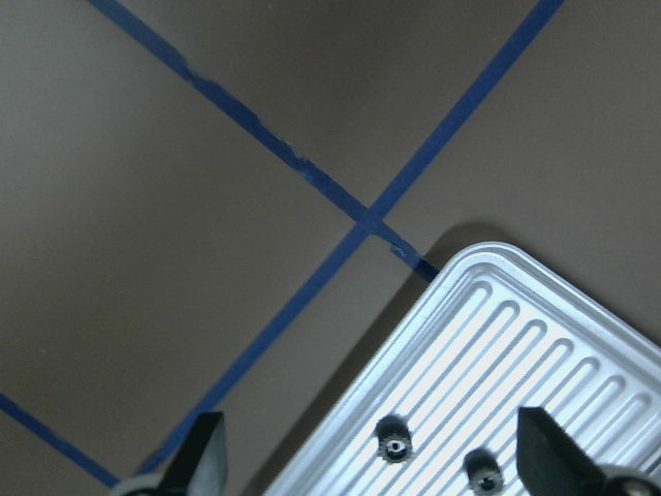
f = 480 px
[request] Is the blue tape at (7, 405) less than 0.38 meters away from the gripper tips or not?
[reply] Yes.
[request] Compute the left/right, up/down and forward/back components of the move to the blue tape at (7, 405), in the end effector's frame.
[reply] 0.228 meters to the left, then 0.062 meters down, then 0.147 meters forward.
